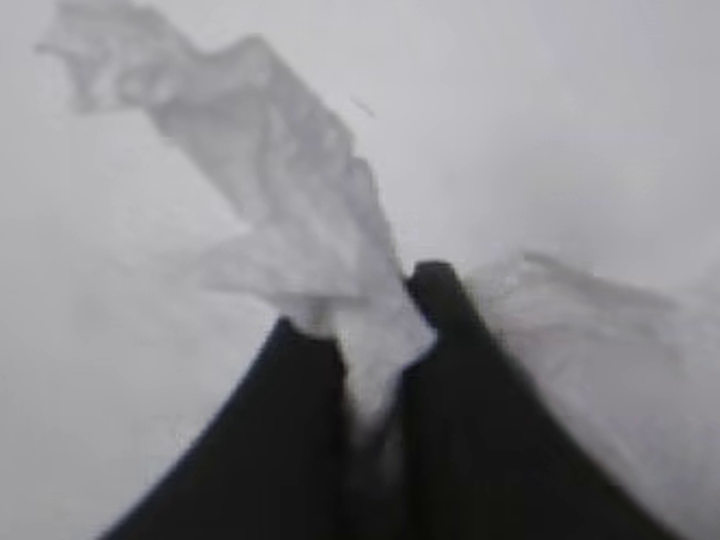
<question>Tell me how far into the scene the point at x=497, y=467 sits, measured from the camera.
A. 8.2 centimeters
B. 22.7 centimeters
C. 13.6 centimeters</question>
<answer>A</answer>
<question>Under 50 centimeters from the camera, the point at x=88, y=480?
A. Yes
B. No</question>
<answer>A</answer>
<question>So how far is the point at x=346, y=53 from the point at x=88, y=480?
A. 38.6 centimeters
B. 10.6 centimeters
C. 20.2 centimeters
D. 5.6 centimeters</question>
<answer>B</answer>
<question>If I'm looking through this camera, how far away is the point at x=549, y=14?
A. 31.2 centimeters
B. 46.2 centimeters
C. 14.2 centimeters
D. 21.0 centimeters</question>
<answer>D</answer>
<question>how far away is the point at x=346, y=53 from the camera in this shot
A. 6.6 centimeters
B. 40.6 centimeters
C. 12.2 centimeters
D. 22.2 centimeters</question>
<answer>D</answer>
<question>Tell me the distance from the camera to the point at x=96, y=362.
A. 12.3 centimeters
B. 3.4 centimeters
C. 23.4 centimeters
D. 6.4 centimeters</question>
<answer>C</answer>
